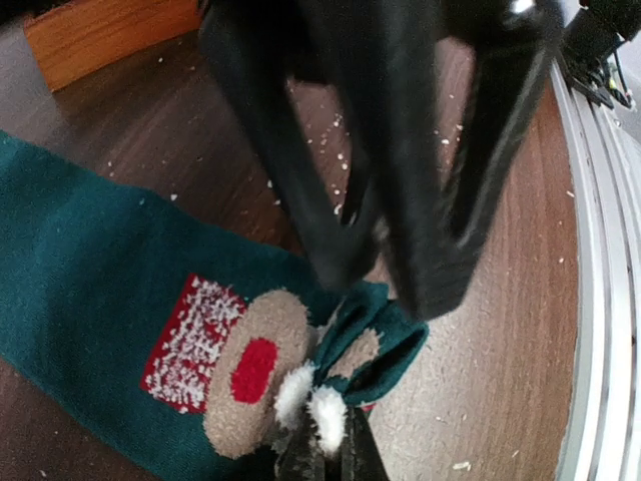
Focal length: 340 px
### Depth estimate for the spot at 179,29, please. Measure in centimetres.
Approximately 17.7 centimetres.

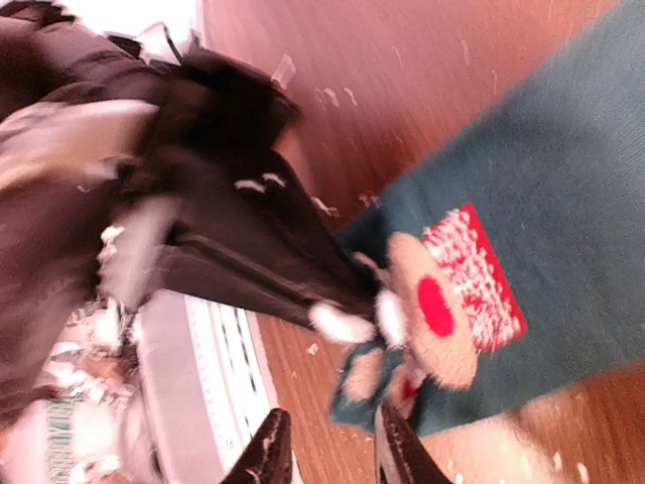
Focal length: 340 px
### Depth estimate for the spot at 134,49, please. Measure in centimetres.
Approximately 29.5 centimetres.

